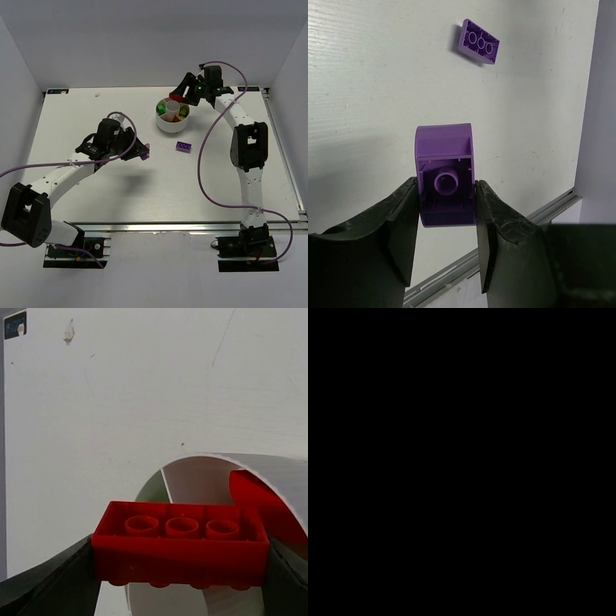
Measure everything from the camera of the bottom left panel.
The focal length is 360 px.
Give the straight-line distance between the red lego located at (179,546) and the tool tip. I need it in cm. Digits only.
2.2
